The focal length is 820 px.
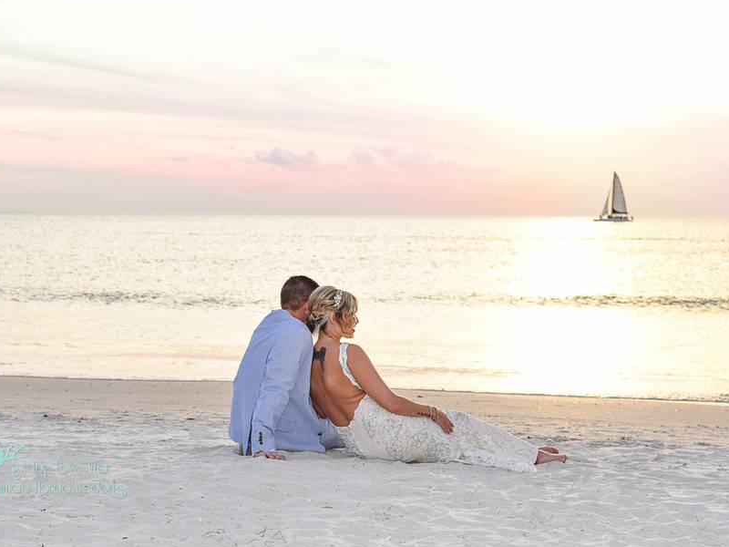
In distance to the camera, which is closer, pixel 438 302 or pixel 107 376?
pixel 107 376

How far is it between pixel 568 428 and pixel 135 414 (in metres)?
4.77

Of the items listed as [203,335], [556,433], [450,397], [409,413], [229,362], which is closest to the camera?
[409,413]

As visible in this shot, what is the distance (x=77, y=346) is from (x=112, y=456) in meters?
10.9

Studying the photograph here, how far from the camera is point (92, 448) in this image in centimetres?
659

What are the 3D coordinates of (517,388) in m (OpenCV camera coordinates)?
(2.32, 1.75, 12.50)

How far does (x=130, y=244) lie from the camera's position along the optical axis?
244 ft

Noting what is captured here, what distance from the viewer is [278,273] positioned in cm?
4556

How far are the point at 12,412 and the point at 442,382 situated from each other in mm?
6406

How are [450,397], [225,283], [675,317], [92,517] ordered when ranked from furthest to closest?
[225,283], [675,317], [450,397], [92,517]

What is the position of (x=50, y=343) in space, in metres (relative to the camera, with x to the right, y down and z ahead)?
(-6.45, 1.43, 17.09)

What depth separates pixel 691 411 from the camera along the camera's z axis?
10088 millimetres

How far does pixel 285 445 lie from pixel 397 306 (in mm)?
21686

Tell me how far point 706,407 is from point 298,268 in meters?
43.3

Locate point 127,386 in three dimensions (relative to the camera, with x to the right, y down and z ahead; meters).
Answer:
(-3.26, 1.55, 11.43)

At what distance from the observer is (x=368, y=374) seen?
5871mm

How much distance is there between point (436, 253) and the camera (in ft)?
231

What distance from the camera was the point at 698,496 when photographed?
5.54 metres

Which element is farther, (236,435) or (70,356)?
(70,356)

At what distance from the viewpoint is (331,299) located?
576 cm

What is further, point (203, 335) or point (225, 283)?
point (225, 283)

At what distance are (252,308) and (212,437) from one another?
19.5 metres

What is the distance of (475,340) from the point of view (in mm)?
19007
